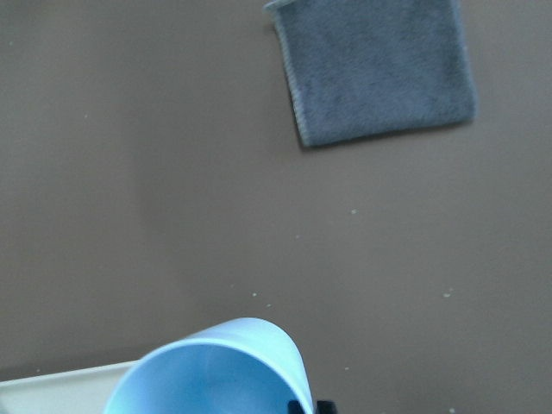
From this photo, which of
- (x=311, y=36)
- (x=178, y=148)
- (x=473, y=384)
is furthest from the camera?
(x=178, y=148)

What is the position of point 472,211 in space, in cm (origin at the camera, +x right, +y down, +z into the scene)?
(13.4, 0.4, 27.4)

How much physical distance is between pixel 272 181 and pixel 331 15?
13.0cm

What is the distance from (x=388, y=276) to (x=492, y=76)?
0.16 meters

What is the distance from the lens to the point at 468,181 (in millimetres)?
276

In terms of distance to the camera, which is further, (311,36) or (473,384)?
(311,36)

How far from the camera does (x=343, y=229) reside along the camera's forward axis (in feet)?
0.95

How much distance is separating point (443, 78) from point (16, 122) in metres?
0.35

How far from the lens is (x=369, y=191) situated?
11.31 inches

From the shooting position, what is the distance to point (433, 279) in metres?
0.28

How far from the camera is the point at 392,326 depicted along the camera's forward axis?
0.912 feet

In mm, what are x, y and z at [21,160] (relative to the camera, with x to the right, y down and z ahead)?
(-218, -38, 339)

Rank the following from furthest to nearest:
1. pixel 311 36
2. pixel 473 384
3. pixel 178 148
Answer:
pixel 178 148
pixel 311 36
pixel 473 384

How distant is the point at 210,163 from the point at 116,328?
14.9 cm

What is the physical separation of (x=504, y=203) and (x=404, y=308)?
99mm

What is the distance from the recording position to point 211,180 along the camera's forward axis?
0.31 meters

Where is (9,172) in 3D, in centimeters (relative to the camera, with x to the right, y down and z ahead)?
(-22.9, -2.9, 34.1)

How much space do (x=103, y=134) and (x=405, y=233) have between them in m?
0.25

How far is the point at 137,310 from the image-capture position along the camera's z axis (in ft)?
1.02

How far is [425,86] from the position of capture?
10.87 inches

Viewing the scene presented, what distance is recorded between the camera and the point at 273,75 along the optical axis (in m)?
0.31

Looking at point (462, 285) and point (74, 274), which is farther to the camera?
point (74, 274)
